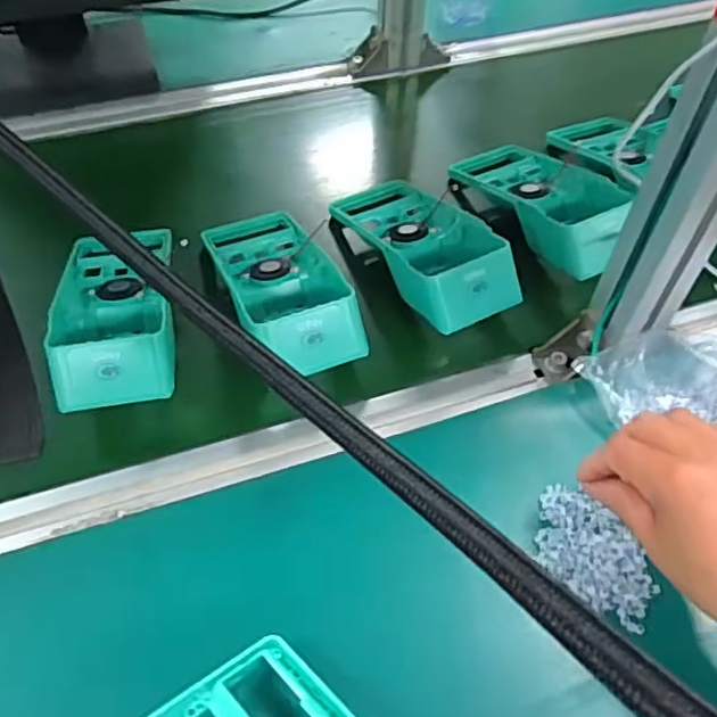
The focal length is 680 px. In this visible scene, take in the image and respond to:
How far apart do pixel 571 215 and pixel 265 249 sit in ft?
0.88

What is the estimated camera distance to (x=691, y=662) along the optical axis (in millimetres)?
394

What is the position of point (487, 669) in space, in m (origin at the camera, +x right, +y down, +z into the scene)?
(0.075, 0.180, 0.391)

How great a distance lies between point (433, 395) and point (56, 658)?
11.50 inches

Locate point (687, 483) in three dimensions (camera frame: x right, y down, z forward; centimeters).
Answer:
(16.7, 6.3, 34.3)

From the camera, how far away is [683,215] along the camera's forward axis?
0.39m

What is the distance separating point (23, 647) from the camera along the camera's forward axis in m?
0.39

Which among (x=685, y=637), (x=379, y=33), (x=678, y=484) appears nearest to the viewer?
(x=678, y=484)

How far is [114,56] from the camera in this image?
31.30 inches

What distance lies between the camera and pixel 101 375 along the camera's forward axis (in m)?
0.46

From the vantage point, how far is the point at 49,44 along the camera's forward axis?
76.2 cm

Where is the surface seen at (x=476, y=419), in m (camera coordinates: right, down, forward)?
(0.086, 0.045, 0.497)

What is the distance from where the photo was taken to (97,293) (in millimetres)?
529

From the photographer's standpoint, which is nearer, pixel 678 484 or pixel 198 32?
pixel 678 484

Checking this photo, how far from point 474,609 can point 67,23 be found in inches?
29.51

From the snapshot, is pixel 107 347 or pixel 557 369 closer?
pixel 107 347

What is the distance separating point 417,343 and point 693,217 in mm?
219

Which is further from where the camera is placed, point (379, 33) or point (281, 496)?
point (379, 33)

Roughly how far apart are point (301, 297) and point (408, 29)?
0.38 m

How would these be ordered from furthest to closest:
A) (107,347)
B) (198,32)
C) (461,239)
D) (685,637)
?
(198,32) → (461,239) → (107,347) → (685,637)

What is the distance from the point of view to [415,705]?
0.38 m

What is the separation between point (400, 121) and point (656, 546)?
0.62m

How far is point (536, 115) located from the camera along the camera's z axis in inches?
28.66
